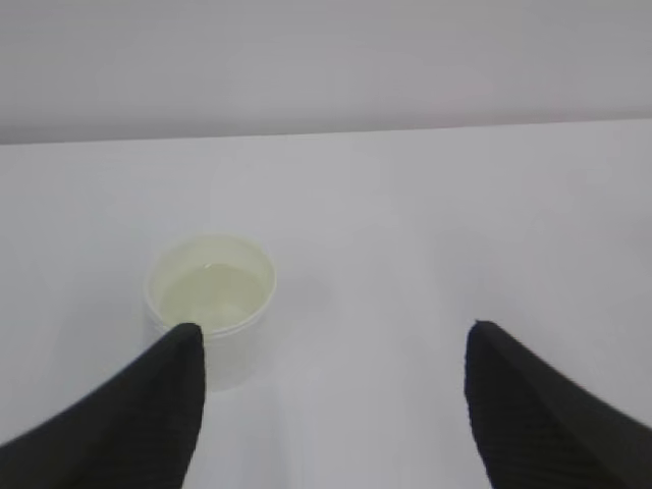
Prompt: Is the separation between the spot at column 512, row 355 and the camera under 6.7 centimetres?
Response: No

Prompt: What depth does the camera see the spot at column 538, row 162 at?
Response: It's 54.2 centimetres away.

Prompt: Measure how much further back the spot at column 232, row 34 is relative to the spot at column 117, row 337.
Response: Depth difference is 11.9 centimetres.

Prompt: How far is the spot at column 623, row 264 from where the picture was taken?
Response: The camera is 44.4 centimetres from the spot at column 623, row 264.

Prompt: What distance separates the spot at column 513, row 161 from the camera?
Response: 54.0 centimetres.

